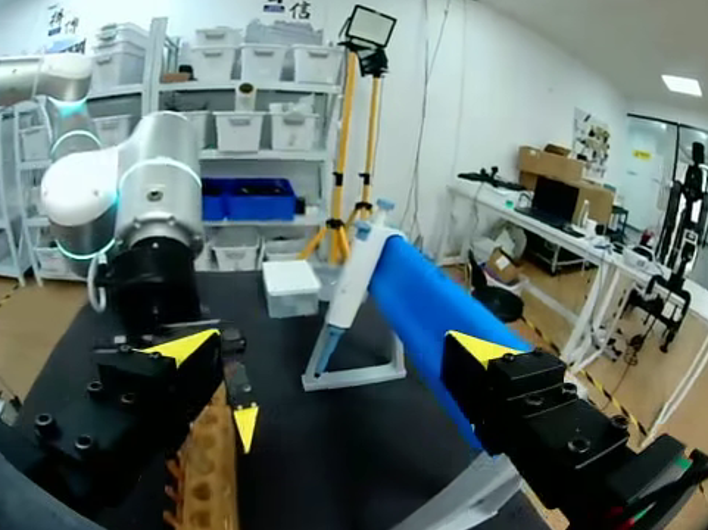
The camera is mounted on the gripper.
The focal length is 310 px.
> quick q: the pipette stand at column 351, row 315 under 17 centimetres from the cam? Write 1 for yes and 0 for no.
0
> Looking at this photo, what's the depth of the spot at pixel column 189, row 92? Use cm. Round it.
169 centimetres
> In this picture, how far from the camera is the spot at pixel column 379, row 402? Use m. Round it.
0.44 metres
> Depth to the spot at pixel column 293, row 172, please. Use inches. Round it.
91 inches
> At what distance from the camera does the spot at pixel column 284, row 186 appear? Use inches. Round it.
83 inches
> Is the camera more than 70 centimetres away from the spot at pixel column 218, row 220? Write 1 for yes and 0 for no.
1
